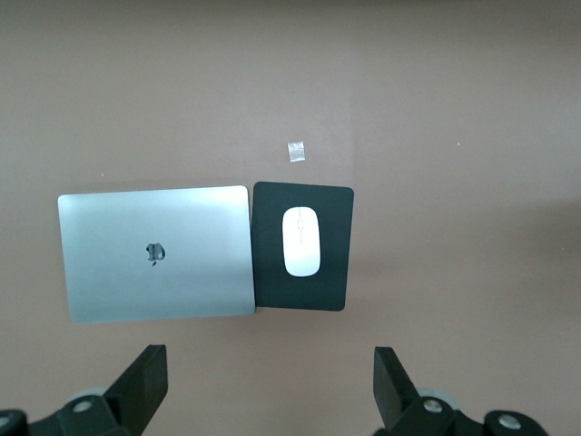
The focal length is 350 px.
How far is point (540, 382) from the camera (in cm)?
60.7
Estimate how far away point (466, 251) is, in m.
0.583
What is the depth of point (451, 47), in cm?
55.2
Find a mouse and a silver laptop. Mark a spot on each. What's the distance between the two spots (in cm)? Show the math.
Mouse: pixel (301, 245), depth ≈ 55.4 cm
Silver laptop: pixel (150, 254), depth ≈ 55.9 cm
Offset across the image ≈ 24.2 cm
Depth offset = 55.9 - 55.4 = 0.5 cm
Straight-line distance = sqrt(offset across the image^2 + depth offset^2) = sqrt(24.2^2 + 0.5^2) = 24.2 cm
